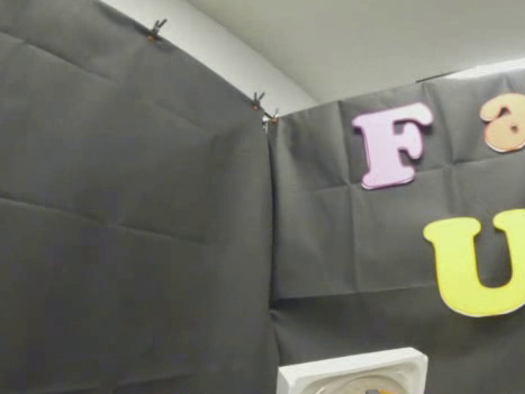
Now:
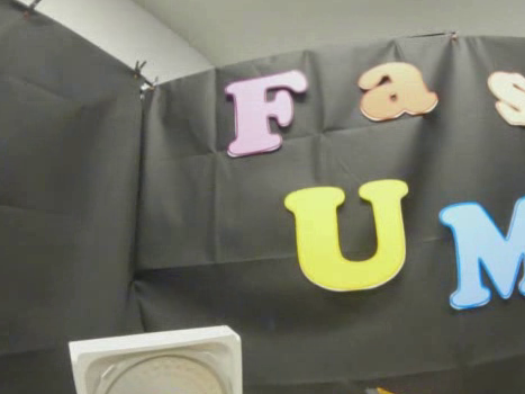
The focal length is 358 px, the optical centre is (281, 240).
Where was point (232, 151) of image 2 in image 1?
[366, 183]
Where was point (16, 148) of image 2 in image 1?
[158, 174]
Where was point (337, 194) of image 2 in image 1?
[473, 224]
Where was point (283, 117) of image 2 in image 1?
[413, 150]
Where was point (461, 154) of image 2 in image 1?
out of view
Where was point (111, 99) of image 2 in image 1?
[239, 129]
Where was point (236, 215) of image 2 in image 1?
[375, 245]
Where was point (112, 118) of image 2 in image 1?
[242, 149]
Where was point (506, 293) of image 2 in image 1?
out of view
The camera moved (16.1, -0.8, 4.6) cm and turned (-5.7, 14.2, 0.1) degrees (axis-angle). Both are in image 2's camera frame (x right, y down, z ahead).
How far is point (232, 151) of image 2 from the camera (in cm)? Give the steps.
In image 1: (366, 183)
Lens distortion: too large to triangulate
Estimated depth ≈ 112.0 cm
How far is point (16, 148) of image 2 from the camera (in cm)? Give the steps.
In image 1: (158, 174)
Lens distortion: too large to triangulate
Estimated depth ≈ 72.5 cm
